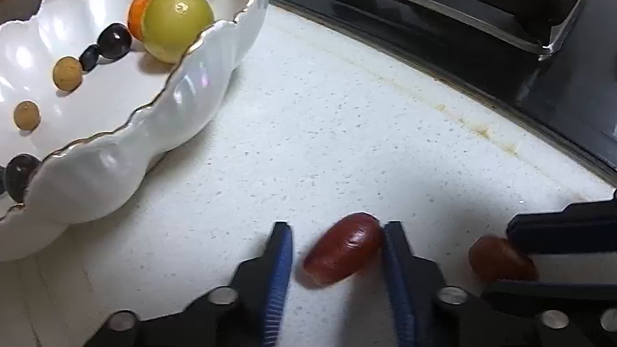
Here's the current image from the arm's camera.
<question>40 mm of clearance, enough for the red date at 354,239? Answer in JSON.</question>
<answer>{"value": true}</answer>
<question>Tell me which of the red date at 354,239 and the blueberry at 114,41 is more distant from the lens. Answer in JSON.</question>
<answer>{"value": "blueberry"}</answer>
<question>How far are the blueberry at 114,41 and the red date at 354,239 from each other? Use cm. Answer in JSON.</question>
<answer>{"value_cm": 22.3}</answer>
